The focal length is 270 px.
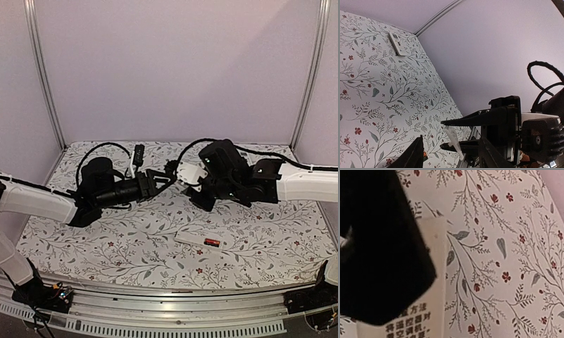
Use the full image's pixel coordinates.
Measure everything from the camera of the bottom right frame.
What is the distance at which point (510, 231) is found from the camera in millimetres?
432

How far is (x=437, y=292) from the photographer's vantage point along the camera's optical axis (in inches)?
3.11

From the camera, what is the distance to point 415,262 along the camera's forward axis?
4.9 cm

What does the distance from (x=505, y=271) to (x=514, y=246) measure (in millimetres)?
50

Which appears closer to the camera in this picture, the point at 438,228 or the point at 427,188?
the point at 438,228

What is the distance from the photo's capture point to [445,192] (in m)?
0.375

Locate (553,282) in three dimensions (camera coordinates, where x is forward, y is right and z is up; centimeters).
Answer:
(46.3, 18.0, -5.2)

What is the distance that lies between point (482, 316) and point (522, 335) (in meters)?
0.083

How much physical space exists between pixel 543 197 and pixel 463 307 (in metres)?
0.304

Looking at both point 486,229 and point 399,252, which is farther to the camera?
point 486,229

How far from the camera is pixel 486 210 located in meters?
0.412

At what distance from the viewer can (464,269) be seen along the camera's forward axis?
357 mm

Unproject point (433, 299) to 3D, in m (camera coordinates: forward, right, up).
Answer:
(0.079, -0.005, -0.013)

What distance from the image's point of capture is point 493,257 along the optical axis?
393 millimetres

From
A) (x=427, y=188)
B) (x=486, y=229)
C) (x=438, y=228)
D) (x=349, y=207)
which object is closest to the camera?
(x=349, y=207)

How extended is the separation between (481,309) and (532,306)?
0.347 feet

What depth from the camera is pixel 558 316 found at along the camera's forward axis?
1.475 ft
